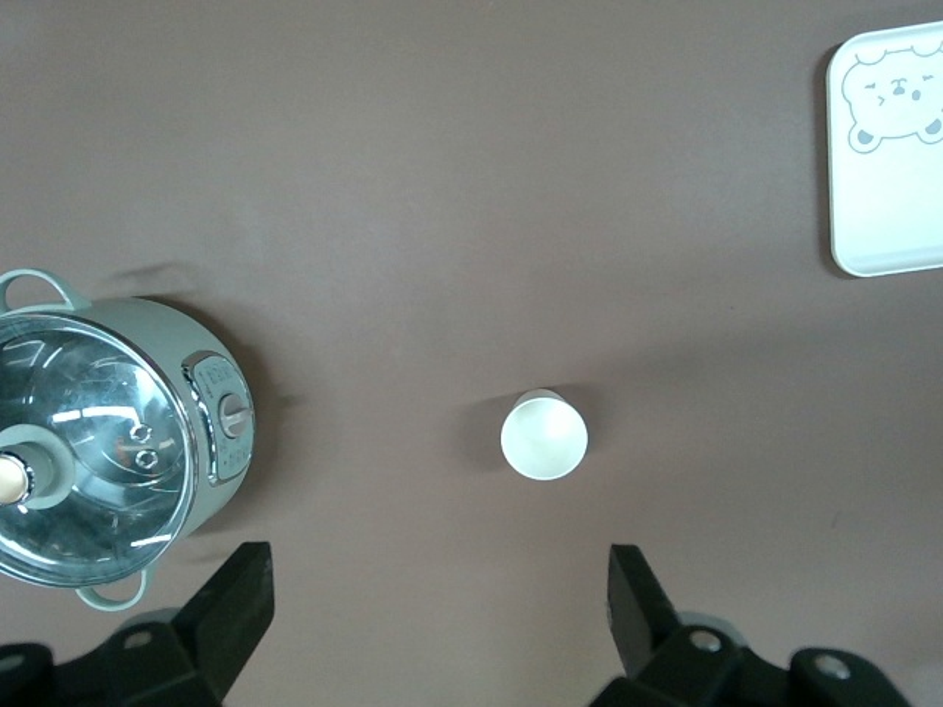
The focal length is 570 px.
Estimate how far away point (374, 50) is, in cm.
54.1
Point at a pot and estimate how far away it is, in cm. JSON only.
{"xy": [128, 420], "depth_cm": 53.7}
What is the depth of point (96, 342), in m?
0.516
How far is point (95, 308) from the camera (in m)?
0.490
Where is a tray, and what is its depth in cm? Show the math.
Location: (886, 74)
Endpoints: (884, 31), (884, 273)
Size in pixels = 273 - 31 = 242 px
True size ~ 21.9 cm
Depth = focal length * true size / size in pixels = 570 * 21.9 / 242 = 51.6 cm
